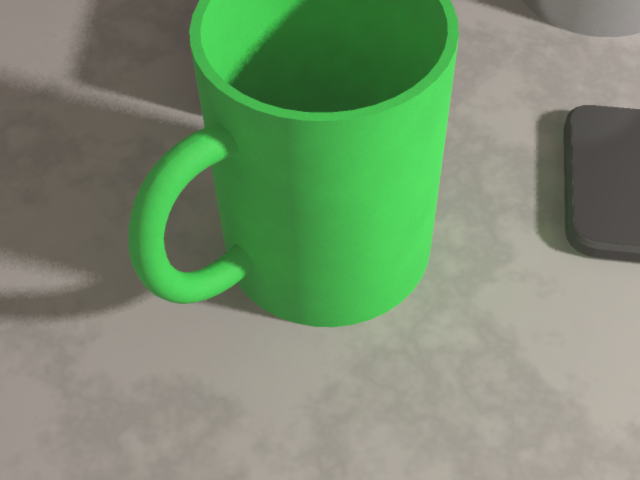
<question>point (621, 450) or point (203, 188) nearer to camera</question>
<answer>Point (621, 450).</answer>
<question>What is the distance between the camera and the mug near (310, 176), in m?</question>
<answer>About 0.25 m.</answer>
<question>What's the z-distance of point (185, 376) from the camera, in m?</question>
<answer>About 0.30 m.</answer>
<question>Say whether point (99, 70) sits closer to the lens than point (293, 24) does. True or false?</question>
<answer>False.</answer>
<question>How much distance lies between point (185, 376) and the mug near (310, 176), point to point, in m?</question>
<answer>About 0.09 m.</answer>
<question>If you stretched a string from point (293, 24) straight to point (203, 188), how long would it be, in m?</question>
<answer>About 0.08 m.</answer>
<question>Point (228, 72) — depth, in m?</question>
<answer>About 0.29 m.</answer>
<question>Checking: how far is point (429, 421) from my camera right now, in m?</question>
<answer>About 0.29 m.</answer>
